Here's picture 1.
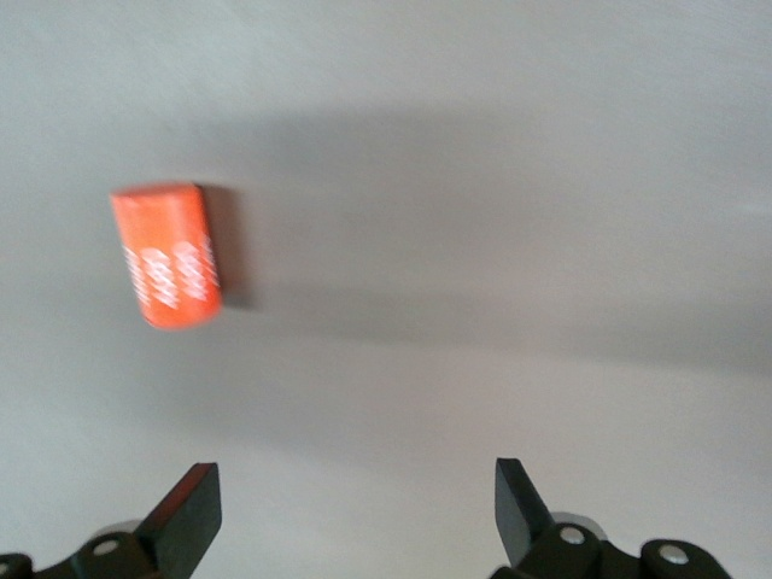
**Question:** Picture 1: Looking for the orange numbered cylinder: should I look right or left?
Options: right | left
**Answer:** left

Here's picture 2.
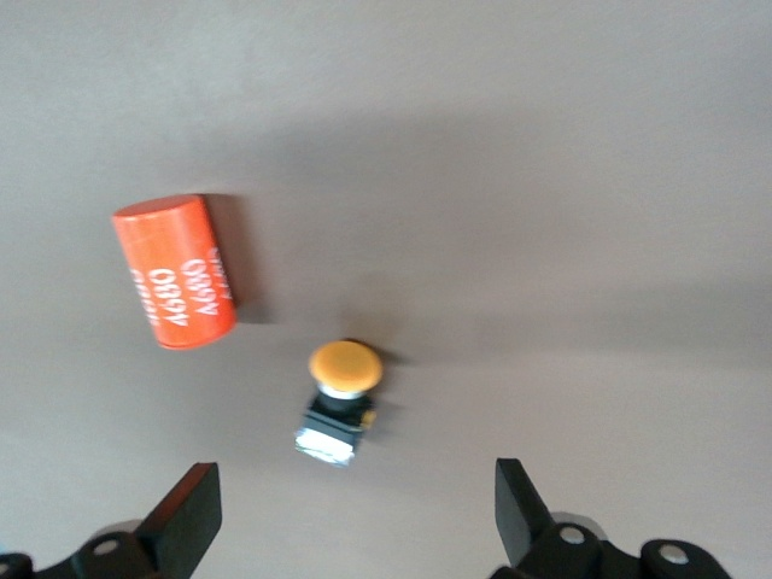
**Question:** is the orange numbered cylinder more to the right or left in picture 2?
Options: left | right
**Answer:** left

